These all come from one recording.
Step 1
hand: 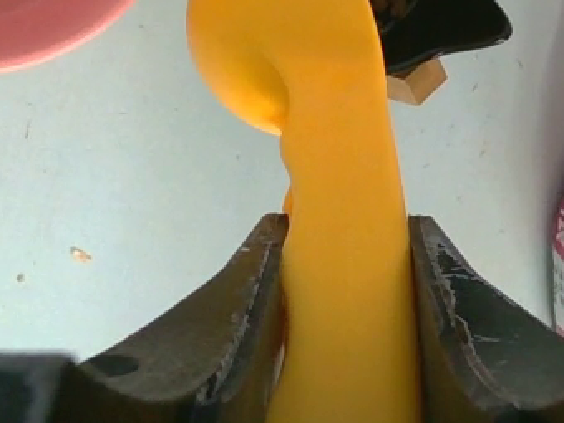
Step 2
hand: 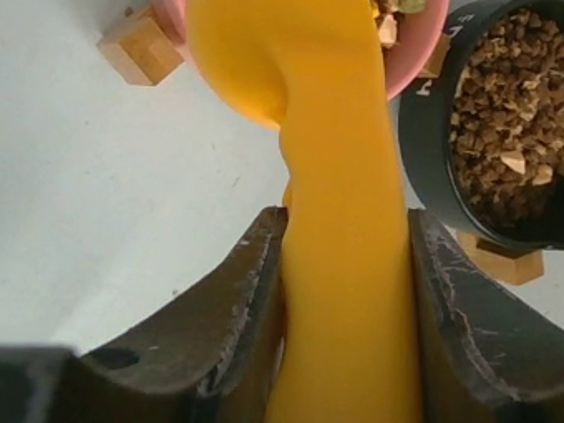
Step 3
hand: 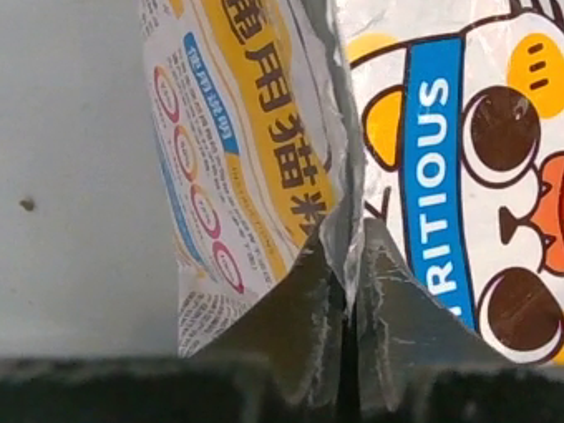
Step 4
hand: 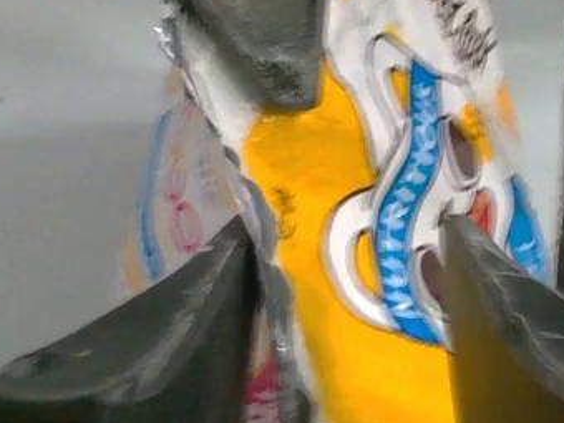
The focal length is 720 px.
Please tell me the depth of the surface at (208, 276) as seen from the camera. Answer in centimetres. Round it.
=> 11 cm
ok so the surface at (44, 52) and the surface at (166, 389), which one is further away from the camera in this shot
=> the surface at (44, 52)
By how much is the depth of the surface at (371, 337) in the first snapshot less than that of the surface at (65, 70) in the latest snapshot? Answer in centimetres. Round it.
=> 42 cm
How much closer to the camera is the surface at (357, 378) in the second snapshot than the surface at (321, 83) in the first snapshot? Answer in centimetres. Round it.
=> 3 cm
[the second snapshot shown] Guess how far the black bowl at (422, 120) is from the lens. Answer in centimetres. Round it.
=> 33 cm
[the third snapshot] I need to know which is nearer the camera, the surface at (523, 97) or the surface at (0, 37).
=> the surface at (523, 97)
